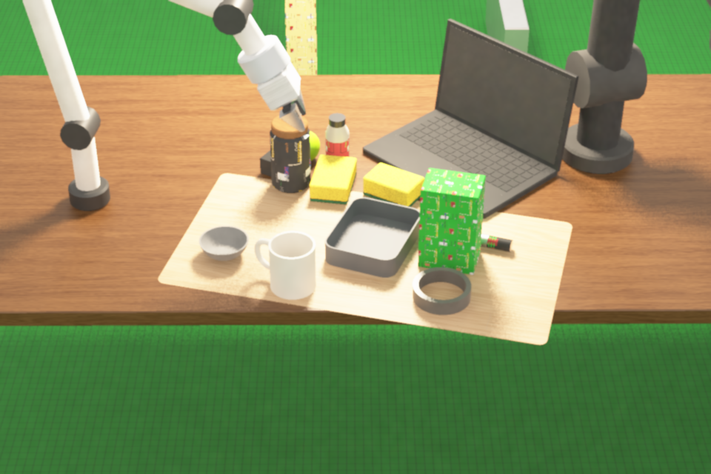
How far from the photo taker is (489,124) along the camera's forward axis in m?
2.546

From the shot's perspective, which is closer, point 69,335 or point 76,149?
point 76,149

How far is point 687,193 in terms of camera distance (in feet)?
7.956

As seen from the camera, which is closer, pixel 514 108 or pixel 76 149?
pixel 76 149

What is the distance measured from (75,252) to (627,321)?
91.1 cm

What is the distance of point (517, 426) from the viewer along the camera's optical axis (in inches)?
111.43

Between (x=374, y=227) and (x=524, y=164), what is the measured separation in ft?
1.079

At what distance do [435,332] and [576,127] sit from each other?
71.6cm

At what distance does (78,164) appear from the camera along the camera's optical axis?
2.335 metres

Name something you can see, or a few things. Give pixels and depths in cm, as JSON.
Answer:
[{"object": "laptop", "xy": [488, 118], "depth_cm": 254.3}]

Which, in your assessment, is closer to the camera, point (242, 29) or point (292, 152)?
point (242, 29)

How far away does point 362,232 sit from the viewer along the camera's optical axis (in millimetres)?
2323

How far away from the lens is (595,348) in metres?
3.030

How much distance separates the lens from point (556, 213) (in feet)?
7.789

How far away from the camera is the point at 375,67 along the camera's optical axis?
4.065m

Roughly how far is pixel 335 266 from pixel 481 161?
399 mm

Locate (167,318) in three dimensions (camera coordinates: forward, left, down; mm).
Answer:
(2163, 298, 129)

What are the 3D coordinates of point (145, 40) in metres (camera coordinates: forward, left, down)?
(4.198, 0.643, -0.602)
